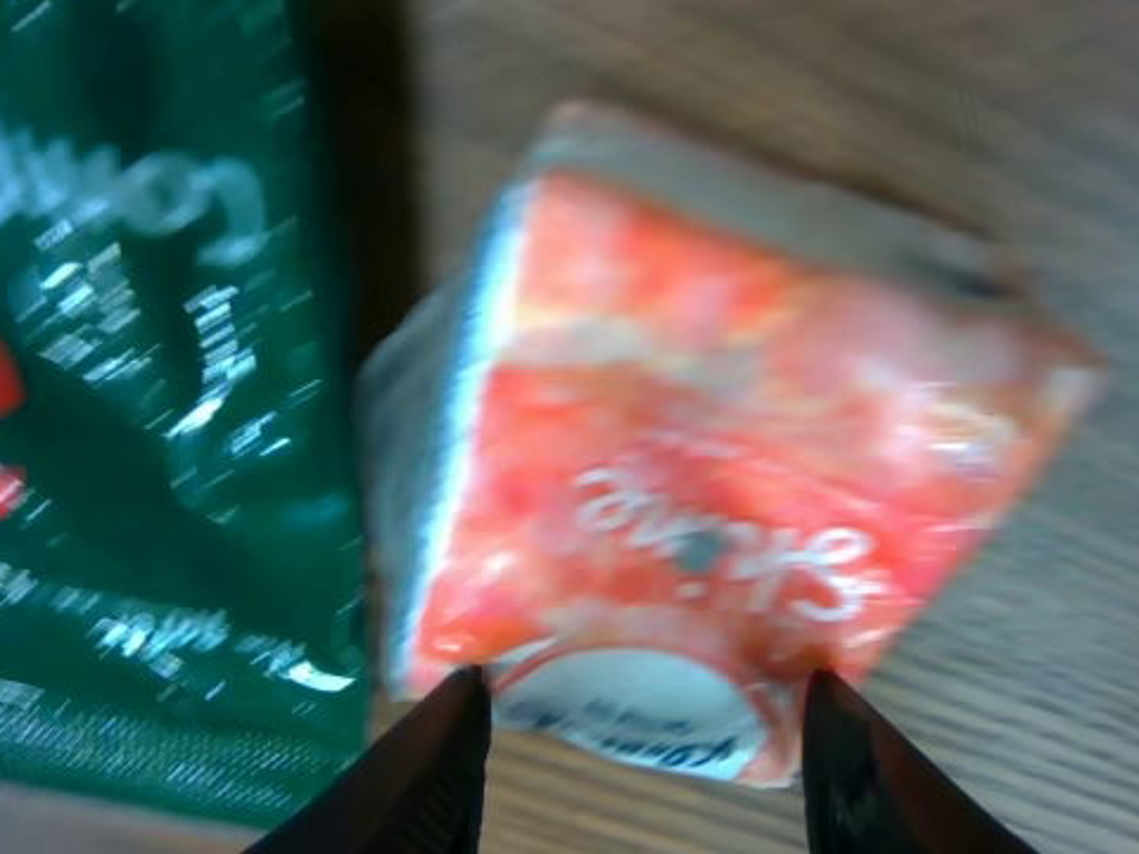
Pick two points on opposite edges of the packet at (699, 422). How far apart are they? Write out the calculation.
True size ≈ 7.0 cm
Endpoints: (497, 692), (867, 199)
Size in pixels = sqrt((867 - 497)^2 + (692 - 199)^2) = 616 px
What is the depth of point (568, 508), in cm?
8.1
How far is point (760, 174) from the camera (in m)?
0.082
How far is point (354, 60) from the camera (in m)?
0.081
